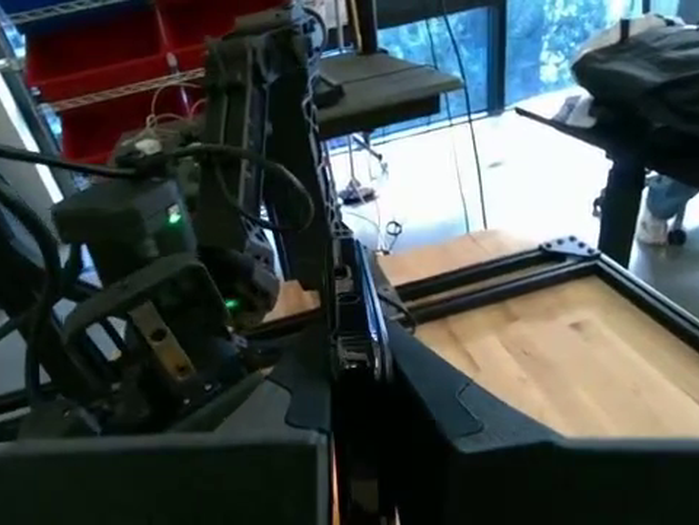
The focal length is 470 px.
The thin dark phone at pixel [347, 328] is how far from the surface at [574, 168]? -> Approximately 307.4 centimetres.
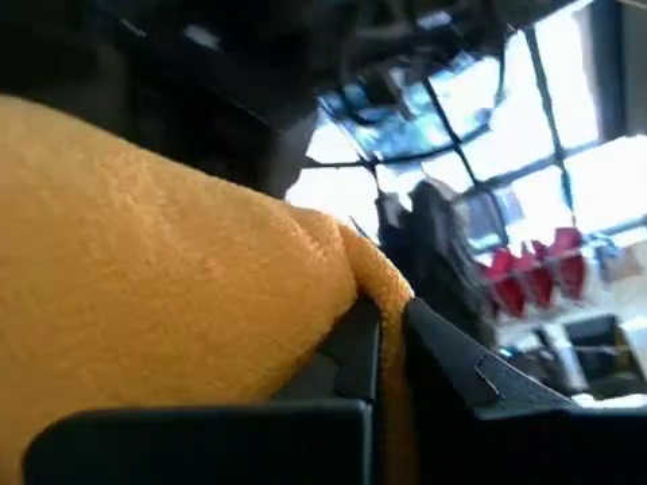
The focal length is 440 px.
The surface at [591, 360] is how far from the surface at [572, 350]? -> Approximately 13.8 centimetres.
